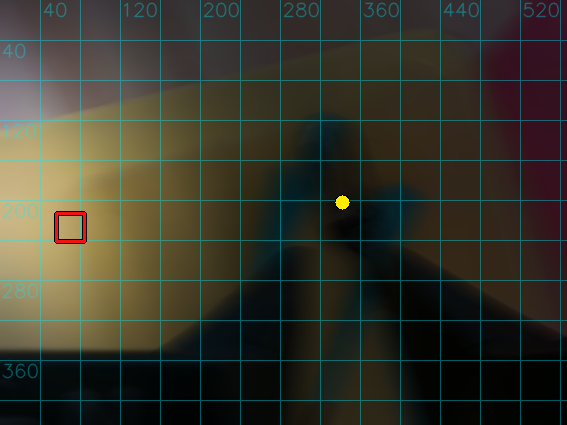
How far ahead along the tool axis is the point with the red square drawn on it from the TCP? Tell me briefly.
Roughly 3.1 inches.
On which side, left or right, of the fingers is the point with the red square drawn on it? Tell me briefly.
For the point with the red square drawn on it, it's left.
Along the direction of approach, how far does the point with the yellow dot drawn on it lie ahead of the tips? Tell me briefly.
The point with the yellow dot drawn on it is 3.7 inches ahead.
